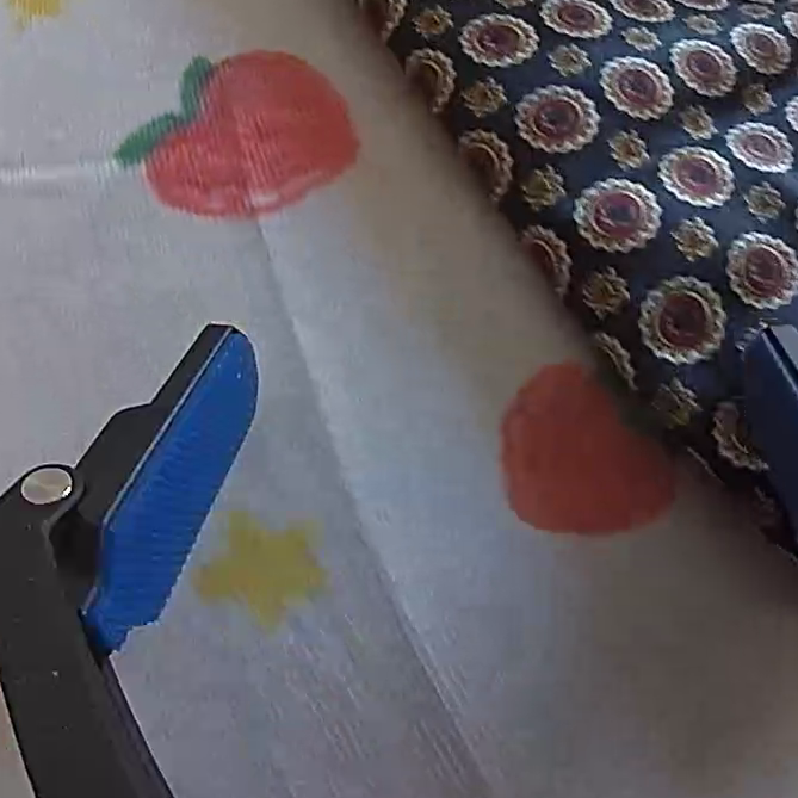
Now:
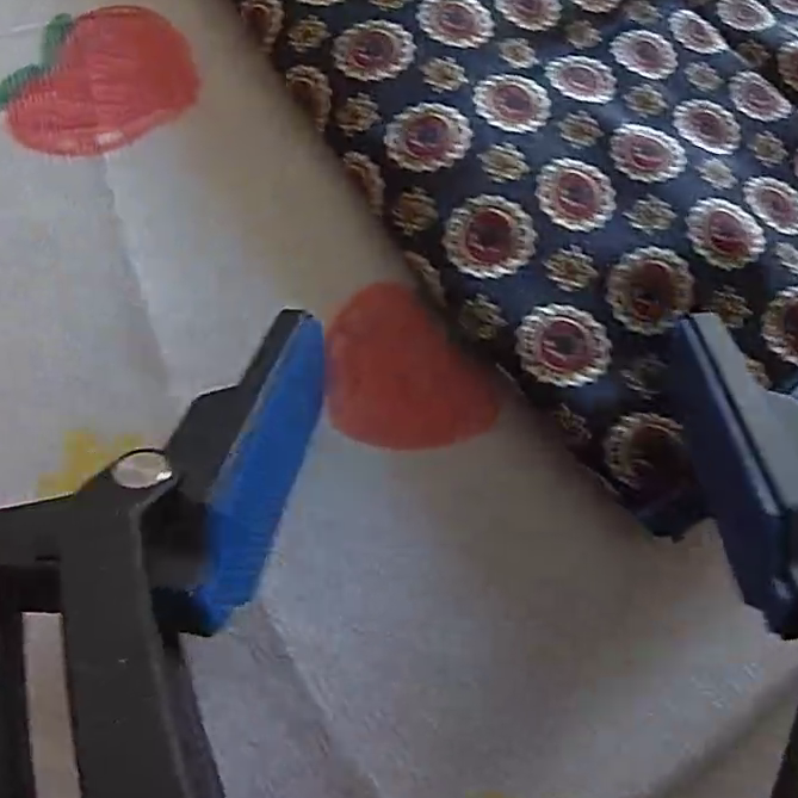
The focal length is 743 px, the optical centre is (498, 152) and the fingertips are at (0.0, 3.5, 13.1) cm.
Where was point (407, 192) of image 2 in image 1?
[599, 272]
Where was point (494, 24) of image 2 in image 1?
[674, 91]
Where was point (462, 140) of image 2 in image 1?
[652, 218]
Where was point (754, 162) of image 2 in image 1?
out of view
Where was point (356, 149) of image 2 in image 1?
[542, 224]
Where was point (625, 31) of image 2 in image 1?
[797, 96]
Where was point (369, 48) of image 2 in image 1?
[552, 116]
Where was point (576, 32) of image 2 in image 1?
[751, 97]
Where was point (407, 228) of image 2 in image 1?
[599, 309]
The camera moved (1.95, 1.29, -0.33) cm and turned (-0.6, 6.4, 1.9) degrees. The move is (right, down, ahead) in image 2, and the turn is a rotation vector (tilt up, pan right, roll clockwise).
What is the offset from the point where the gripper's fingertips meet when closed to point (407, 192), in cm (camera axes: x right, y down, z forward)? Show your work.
Match in image 1: (599, 272)
Lens distortion: small
Without the rotation = (599, 272) rotated by (0.6, -6.4, -1.9) degrees = (519, 261)
Shift in x = 519 - 407 = 112 px
Pixels from centre = 519 - 498 = 21 px
Depth = (focal length · move right - pixels from centre · move ahead) / shift = (743 · 1.95 - 21 · (-0.33)) / 112 = (1448.85 - (-6.93)) / 112 = 1455.78 / 112 = 13.0 cm
Right of the camera = (x - centre x) · depth / focal length = (407 - 498) · 13.0 / 743 = -1.6 cm
Down from the camera = (y - centre y) · depth / focal length = (192 - 152) · 13.0 / 743 = 0.7 cm
From the fingertips = (right, down, depth) - fingertips = (-1.6, 0.7, 13.0) - (0.0, 3.5, 13.1) = (-1.6, -2.8, -0.1) cm
Would the fingertips close on that exact spot? no
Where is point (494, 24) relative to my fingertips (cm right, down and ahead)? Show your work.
Match in image 1: (674, 91)
Lens distortion: small
Without the rotation = (674, 91) rotated by (0.6, -6.4, -1.9) degrees = (586, 80)
Shift in x = 586 - 494 = 92 px
Pixels from centre = 586 - 498 = 88 px
Depth = (focal length · move right - pixels from centre · move ahead) / shift = (743 · 1.95 - 88 · (-0.33)) / 92 = (1448.85 - (-29.04)) / 92 = 1477.89 / 92 = 16.1 cm
Right of the camera = (x - centre x) · depth / focal length = (494 - 498) · 16.1 / 743 = -0.1 cm
Down from the camera = (y - centre y) · depth / focal length = (24 - 152) · 16.1 / 743 = -2.8 cm
From the fingertips = (right, down, depth) - fingertips = (-0.1, -2.8, 16.1) - (0.0, 3.5, 13.1) = (-0.1, -6.3, 3.0) cm
Would the fingertips close on that exact spot? no
